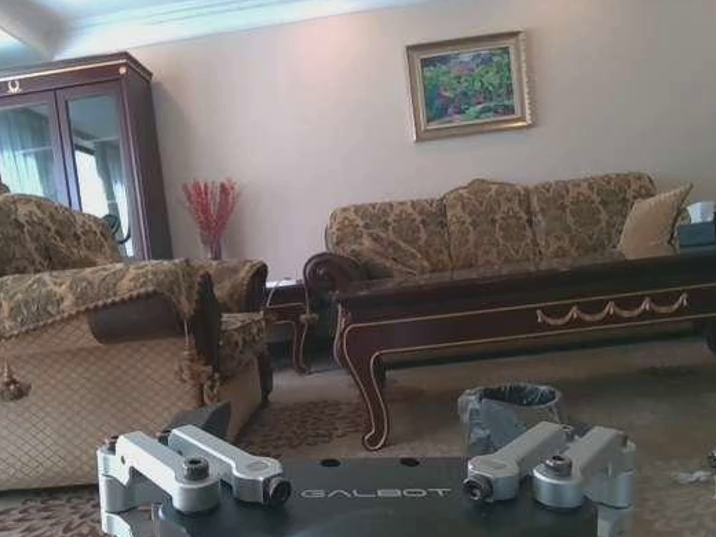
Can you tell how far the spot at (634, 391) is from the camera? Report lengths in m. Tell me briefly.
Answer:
2.04 meters.
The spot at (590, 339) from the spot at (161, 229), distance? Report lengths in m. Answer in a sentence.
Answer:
My estimate is 2.72 meters.
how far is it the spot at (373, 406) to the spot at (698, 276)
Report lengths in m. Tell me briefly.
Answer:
roughly 1.07 meters
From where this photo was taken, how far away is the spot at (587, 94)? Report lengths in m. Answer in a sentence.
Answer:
The spot at (587, 94) sits about 3.76 meters away.
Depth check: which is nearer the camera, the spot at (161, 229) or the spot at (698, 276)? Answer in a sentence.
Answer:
The spot at (698, 276) is closest.
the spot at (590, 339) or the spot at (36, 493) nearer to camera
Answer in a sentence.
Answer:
The spot at (36, 493) is closer.
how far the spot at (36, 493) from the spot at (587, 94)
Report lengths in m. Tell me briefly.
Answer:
Best guess: 3.82 meters.
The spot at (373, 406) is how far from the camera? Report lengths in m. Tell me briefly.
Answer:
About 1.70 meters from the camera.
